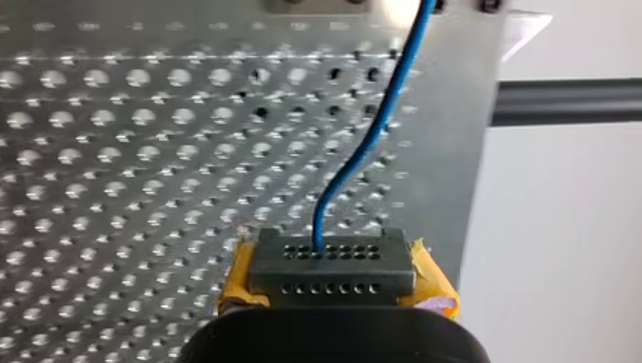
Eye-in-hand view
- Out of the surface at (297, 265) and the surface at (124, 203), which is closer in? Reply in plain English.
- The surface at (297, 265) is in front.
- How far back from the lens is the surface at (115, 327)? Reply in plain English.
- Approximately 29 centimeters.
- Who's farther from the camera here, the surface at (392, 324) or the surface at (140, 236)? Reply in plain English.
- The surface at (140, 236) is the more distant one.
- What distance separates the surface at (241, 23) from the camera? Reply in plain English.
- Roughly 23 centimeters.
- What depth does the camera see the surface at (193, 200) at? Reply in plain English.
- That's 26 centimeters.
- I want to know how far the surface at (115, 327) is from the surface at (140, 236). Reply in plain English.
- They're about 7 centimeters apart.
